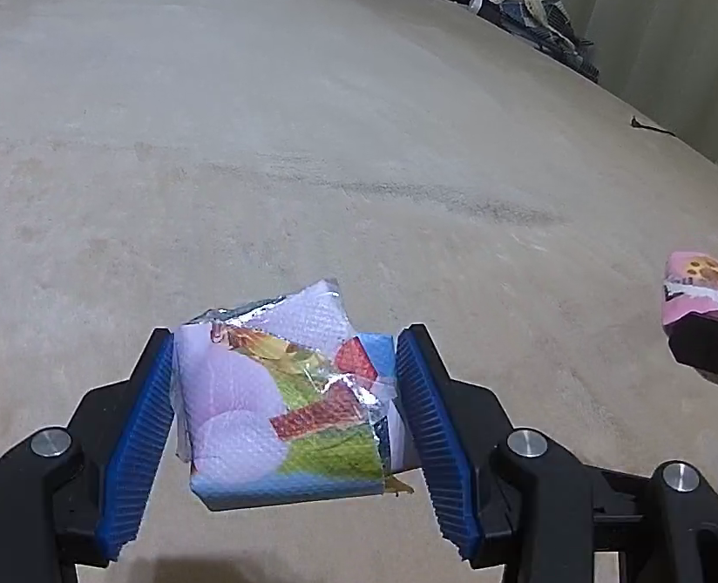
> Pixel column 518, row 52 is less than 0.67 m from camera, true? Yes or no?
no
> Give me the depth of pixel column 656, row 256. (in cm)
48.1 cm
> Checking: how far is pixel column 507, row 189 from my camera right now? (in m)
0.477 m
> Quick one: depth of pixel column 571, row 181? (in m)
0.550 m
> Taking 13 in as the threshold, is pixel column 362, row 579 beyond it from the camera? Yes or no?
no
